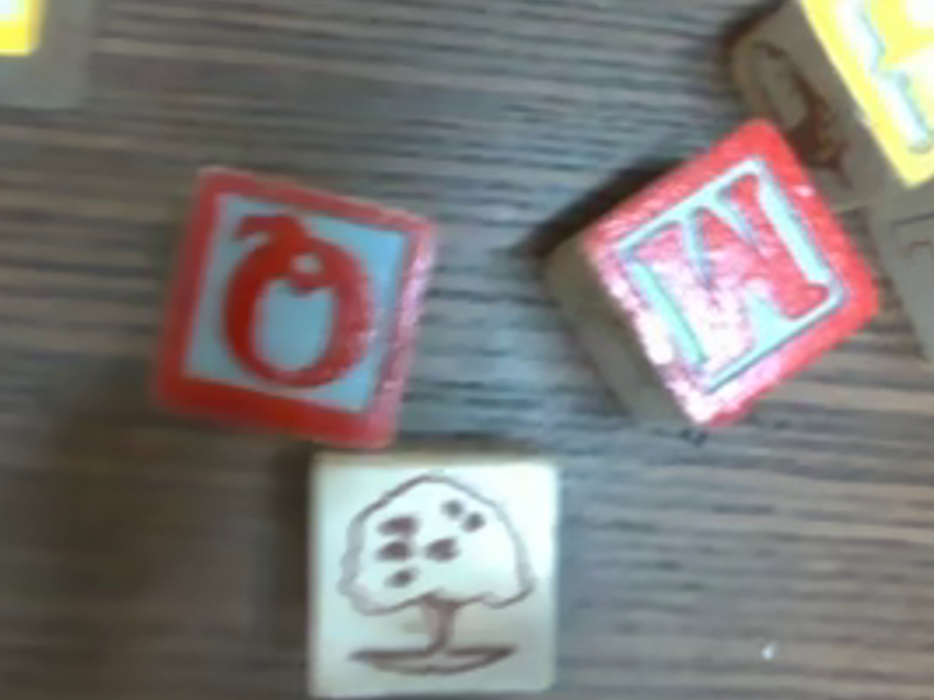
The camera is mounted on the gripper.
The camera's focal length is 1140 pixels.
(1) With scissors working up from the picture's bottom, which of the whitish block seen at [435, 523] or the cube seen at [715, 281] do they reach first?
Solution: the whitish block
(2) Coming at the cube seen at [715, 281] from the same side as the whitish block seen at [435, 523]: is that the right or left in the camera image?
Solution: left
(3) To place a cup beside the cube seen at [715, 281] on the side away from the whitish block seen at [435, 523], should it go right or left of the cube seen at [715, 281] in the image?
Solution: right
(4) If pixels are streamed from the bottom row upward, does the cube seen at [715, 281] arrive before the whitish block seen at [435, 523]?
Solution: no
